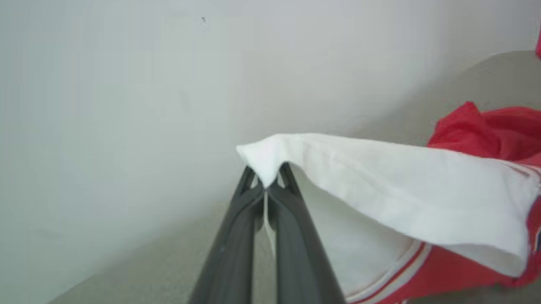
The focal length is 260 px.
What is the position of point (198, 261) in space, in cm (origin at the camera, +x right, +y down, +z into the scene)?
(-8.1, 12.3, 29.3)

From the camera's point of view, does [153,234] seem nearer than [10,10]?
No

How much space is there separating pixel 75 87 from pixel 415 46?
0.671 meters

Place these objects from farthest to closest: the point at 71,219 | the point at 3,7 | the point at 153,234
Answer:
the point at 153,234
the point at 71,219
the point at 3,7

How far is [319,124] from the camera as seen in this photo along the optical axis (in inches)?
21.29

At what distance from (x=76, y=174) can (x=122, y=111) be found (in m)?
0.124

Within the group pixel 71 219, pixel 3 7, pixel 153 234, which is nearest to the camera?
pixel 3 7

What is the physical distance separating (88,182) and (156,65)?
0.711 feet

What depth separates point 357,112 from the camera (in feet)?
1.879

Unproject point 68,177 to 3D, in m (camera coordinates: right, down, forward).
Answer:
(-0.313, 0.040, 0.382)

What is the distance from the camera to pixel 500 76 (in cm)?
50.5

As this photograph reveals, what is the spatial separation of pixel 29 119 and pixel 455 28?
2.875 ft

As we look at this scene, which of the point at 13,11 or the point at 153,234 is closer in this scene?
the point at 13,11

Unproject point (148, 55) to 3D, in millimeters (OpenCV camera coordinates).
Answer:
(-184, -147, 367)

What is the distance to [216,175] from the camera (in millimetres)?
484

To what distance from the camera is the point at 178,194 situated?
0.466m

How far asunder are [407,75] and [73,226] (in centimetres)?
73.7

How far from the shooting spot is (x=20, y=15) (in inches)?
11.44

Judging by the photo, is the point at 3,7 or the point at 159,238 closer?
the point at 3,7

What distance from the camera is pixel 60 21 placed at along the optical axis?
310mm

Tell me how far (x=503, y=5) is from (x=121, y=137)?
97.5 cm

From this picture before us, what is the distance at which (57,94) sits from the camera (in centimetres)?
33.8

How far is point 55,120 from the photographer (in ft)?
1.145
